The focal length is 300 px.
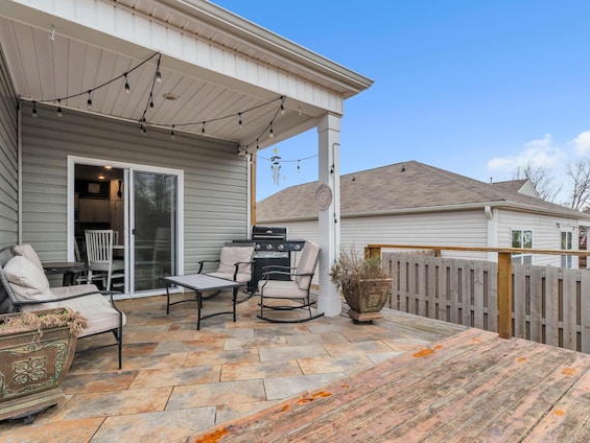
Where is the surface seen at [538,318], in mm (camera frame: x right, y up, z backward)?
(2645, -1053, -3417)

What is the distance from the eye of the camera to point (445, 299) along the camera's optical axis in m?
4.16

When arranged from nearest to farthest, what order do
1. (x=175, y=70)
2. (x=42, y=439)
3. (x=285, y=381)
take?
(x=42, y=439), (x=285, y=381), (x=175, y=70)

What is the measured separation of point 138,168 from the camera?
4755mm

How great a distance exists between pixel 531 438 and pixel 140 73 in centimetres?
426

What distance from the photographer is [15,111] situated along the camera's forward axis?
369 cm

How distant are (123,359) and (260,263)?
298cm

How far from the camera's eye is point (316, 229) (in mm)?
11485

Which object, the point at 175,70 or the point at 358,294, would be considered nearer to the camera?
the point at 175,70

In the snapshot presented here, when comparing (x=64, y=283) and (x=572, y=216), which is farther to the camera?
(x=572, y=216)

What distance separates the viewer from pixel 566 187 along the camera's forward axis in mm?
21426

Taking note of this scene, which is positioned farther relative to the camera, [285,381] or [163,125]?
[163,125]

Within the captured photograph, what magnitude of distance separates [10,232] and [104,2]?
2.73 m

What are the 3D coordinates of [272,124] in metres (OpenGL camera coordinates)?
(-0.38, 1.57, -4.89)

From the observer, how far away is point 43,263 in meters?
3.83

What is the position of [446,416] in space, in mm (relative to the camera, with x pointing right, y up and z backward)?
(810, -1046, -1661)

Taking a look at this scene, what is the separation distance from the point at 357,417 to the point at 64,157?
191 inches

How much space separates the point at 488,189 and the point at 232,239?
7396 mm

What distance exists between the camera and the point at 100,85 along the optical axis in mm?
3511

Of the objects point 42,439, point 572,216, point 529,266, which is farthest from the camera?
point 572,216

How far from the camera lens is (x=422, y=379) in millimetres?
2080

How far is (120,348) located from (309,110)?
3238 millimetres

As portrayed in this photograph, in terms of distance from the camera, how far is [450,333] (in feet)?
10.7
